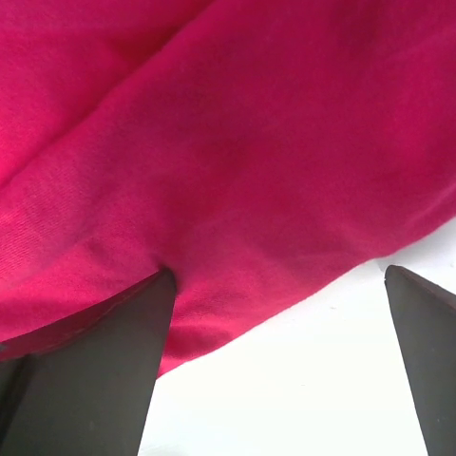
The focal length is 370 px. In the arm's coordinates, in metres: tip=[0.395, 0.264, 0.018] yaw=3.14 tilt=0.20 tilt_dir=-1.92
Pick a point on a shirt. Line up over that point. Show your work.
Shirt: pixel (263, 142)
Where the gripper would land: (280, 274)
Offset right in the picture ≈ -0.005 m
Offset up in the picture ≈ 0.054 m
Picture right, in the arm's axes = (cos(yaw), sin(yaw)) = (cos(3.14), sin(3.14)) = (-1.000, 0.002)
Picture up, in the arm's axes = (-sin(yaw), cos(yaw)) = (-0.002, -1.000)
Move = offset right × picture right + offset up × picture up = -0.005 × (-1.000, 0.002) + 0.054 × (-0.002, -1.000) = (0.005, -0.054) m
Target = tip + move = (0.395, 0.264) + (0.005, -0.054) = (0.400, 0.210) m
Length of the move = √(0.005² + (-0.054)²) = 0.054 m
Lined up already (within 0.02 m)? 0.054 ≥ 0.02, so no
